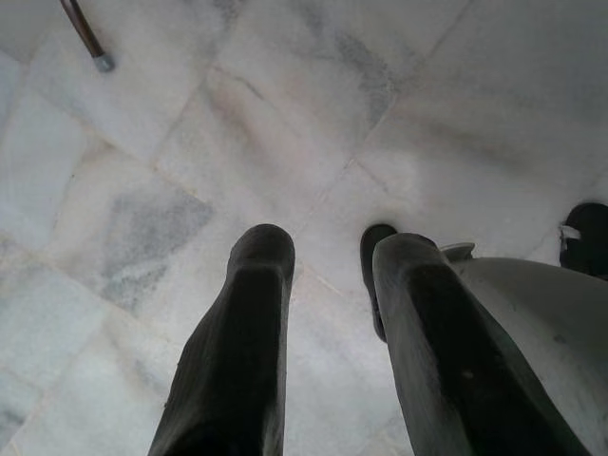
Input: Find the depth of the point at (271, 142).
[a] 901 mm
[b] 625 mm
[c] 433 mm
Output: [b]
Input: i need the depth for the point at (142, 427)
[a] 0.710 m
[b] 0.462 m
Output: [a]
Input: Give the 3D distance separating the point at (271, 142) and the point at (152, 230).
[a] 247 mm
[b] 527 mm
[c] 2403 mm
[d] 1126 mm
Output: [a]
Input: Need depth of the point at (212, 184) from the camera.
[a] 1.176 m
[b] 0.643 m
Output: [b]
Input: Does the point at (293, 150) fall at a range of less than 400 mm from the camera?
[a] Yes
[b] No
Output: [b]
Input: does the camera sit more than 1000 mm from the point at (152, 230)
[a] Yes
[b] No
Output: [b]
